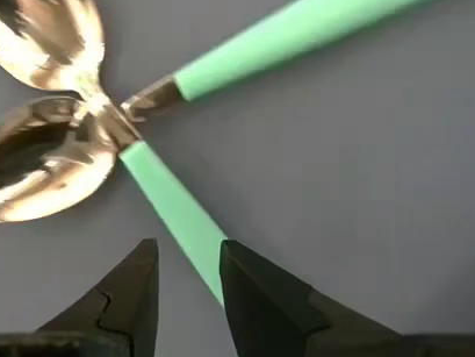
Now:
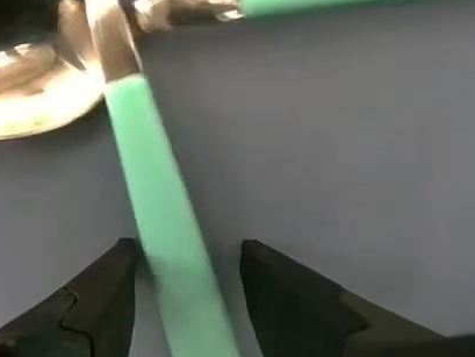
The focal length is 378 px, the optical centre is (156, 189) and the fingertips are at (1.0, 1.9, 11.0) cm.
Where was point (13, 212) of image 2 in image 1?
[73, 261]
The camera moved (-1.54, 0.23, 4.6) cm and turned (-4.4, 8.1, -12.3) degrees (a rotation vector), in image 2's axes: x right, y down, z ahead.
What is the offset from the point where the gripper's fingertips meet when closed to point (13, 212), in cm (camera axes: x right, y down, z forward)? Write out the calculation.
Match in image 1: (73, 261)
Lens distortion: small
Without the rotation = (73, 261) rotated by (4.4, -8.1, 12.3) degrees = (5, 208)
Parallax in x = 5 - 13 = -8 px, too small to triangulate
Estimated depth ≈ 10.2 cm
Right of the camera = (x - centre x) · depth / focal length = (13 - 156) · 10.2 / 378 = -3.9 cm
Down from the camera = (y - centre y) · depth / focal length = (212 - 189) · 10.2 / 378 = 0.6 cm
Offset = (right, down, depth) - fingertips = (-3.9, 0.6, 10.2) - (1.0, 1.9, 11.0) = (-4.9, -1.3, -0.8) cm
Between the fingers? maybe
